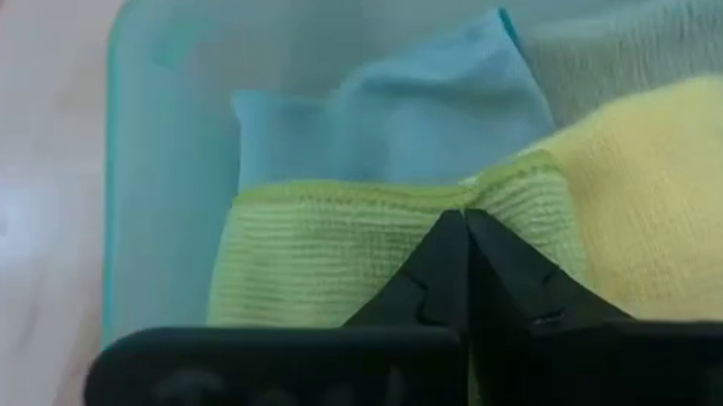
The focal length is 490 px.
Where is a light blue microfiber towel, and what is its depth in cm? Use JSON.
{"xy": [435, 110], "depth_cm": 14.8}
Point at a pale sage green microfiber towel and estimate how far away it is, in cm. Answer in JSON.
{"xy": [673, 37], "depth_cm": 16.9}
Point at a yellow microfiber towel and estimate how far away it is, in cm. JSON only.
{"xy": [710, 249], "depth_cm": 11.8}
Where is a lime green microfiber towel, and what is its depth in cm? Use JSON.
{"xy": [323, 237], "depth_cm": 12.0}
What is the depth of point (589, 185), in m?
0.123
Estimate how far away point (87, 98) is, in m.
0.195
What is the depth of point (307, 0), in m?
0.203
